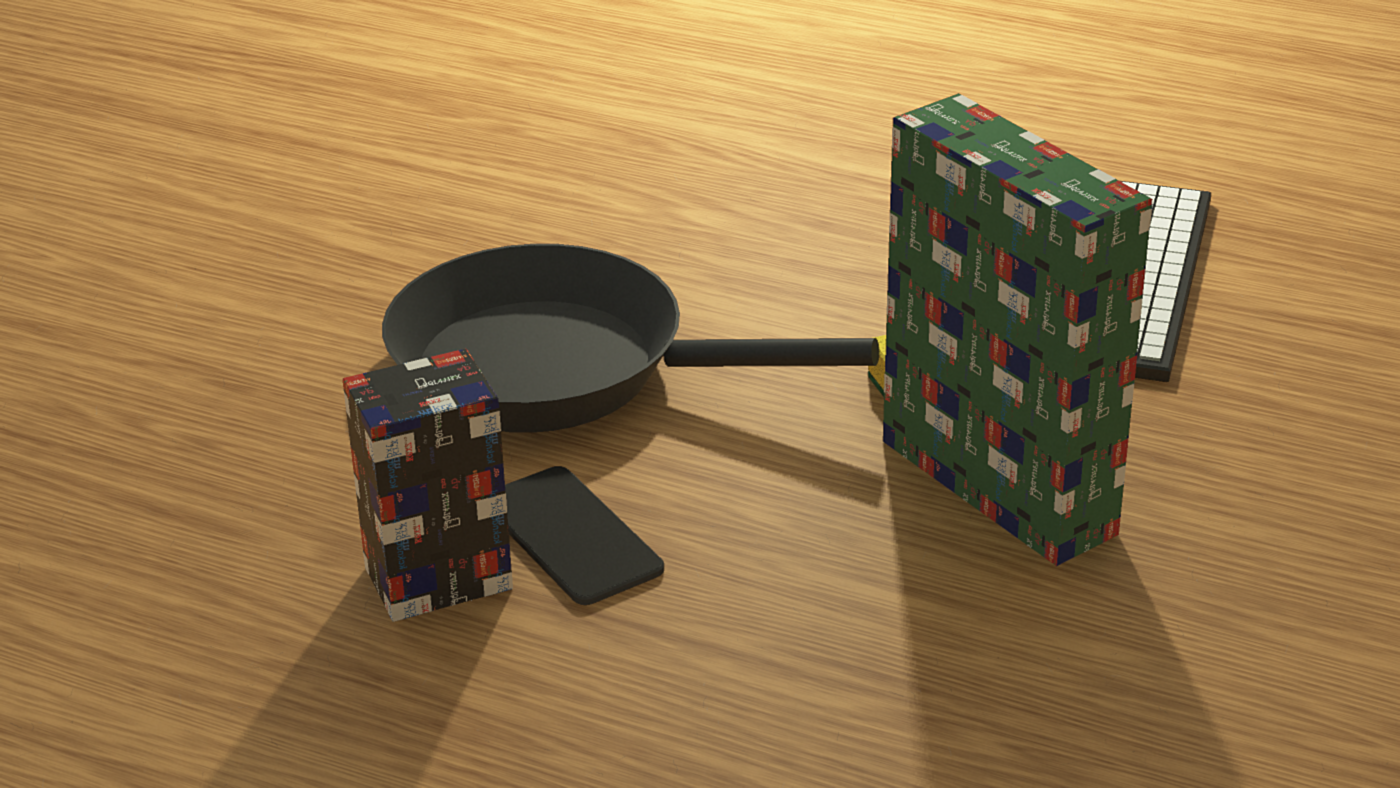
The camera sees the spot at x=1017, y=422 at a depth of 1.70 m.
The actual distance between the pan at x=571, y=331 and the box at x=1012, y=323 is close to 0.46 m.
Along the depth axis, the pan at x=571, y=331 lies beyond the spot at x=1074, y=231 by 0.41 m.
